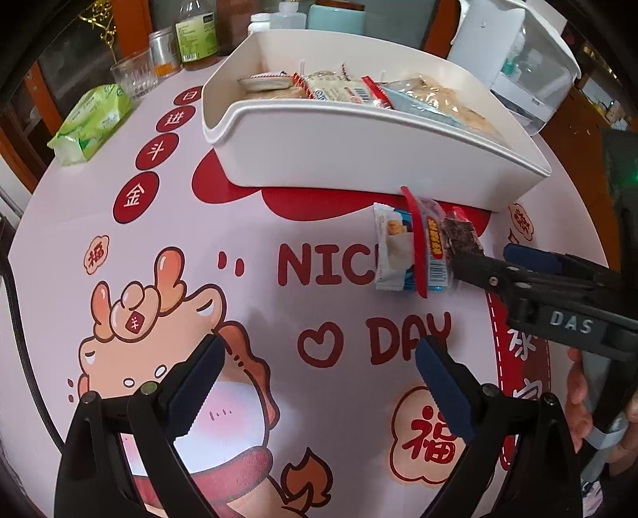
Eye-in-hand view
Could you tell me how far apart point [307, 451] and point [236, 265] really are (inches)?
5.3in

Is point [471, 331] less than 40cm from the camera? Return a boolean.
True

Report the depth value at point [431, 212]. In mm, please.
166mm

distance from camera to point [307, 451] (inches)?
4.9in

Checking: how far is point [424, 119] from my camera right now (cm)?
12.2cm

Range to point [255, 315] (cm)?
15.5cm

